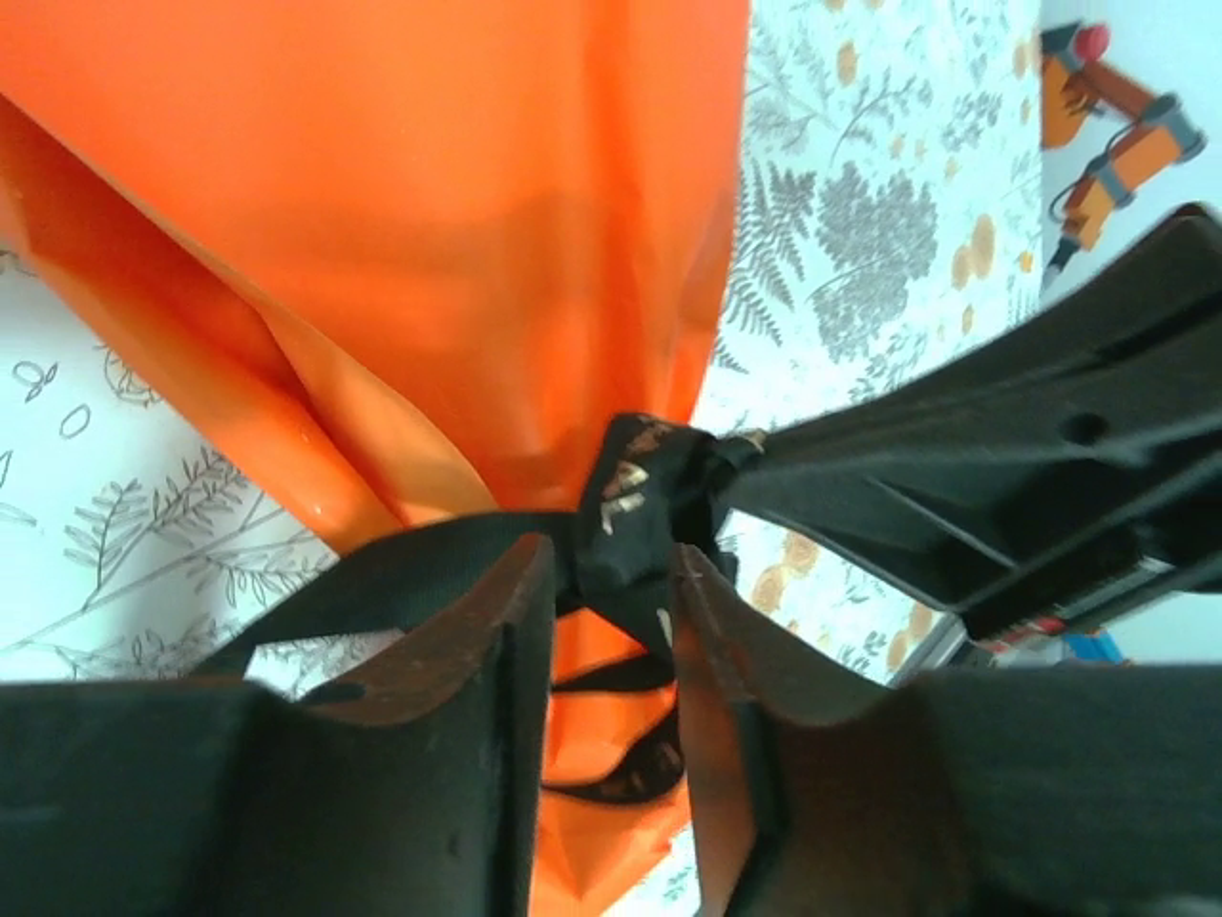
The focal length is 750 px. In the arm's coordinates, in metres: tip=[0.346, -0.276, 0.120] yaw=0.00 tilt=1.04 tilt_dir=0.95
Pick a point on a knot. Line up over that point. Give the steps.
Knot: pixel (632, 493)
Where the gripper would land: (479, 524)
Gap right in the image ≈ 0.019 m
Gap up in the image ≈ 0.009 m
Image right, in the arm's axes = (cos(yaw), sin(yaw)) = (cos(0.00), sin(0.00)) = (1.000, 0.000)
Image up, in the arm's axes = (-sin(yaw), cos(yaw)) = (0.000, 1.000)
Move = gap right × image right + gap up × image up = 0.019 × (1.000, 0.000) + 0.009 × (0.000, 1.000) = (0.019, 0.009) m
Goal = tip + move = (0.346, -0.276) + (0.019, 0.009) = (0.365, -0.267) m
Distance to move = √(0.019² + 0.009²) = 0.021 m
Lined up before moving (within 0.02 m)? 0.021 ≥ 0.02, so no
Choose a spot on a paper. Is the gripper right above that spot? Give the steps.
Paper: pixel (440, 211)
Where the gripper would land: (479, 524)
Gap right in the image ≈ 0.002 m
Gap up in the image ≈ 0.078 m
Image right, in the arm's axes = (cos(yaw), sin(yaw)) = (cos(0.00), sin(0.00)) = (1.000, 0.000)
Image up, in the arm's axes = (-sin(yaw), cos(yaw)) = (0.000, 1.000)
Move = gap right × image right + gap up × image up = 0.002 × (1.000, 0.000) + 0.078 × (0.000, 1.000) = (0.002, 0.078) m
Goal = tip + move = (0.346, -0.276) + (0.002, 0.078) = (0.348, -0.198) m
Distance to move = √(0.002² + 0.078²) = 0.078 m
Lined up (within 0.02 m)? 0.078 ≥ 0.02, so no
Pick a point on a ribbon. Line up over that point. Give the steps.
Ribbon: pixel (382, 593)
Where the gripper would land: (479, 524)
Gap right in the image ≈ -0.022 m
Gap up in the image ≈ -0.015 m
Image right, in the arm's axes = (cos(yaw), sin(yaw)) = (cos(0.00), sin(0.00)) = (1.000, 0.000)
Image up, in the arm's axes = (-sin(yaw), cos(yaw)) = (0.000, 1.000)
Move = gap right × image right + gap up × image up = -0.022 × (1.000, 0.000) + (-0.015) × (0.000, 1.000) = (-0.022, -0.015) m
Goal = tip + move = (0.346, -0.276) + (-0.022, -0.015) = (0.324, -0.291) m
Distance to move = √((-0.022)² + (-0.015)²) = 0.027 m
Lined up before moving (within 0.02 m)? 0.027 ≥ 0.02, so no
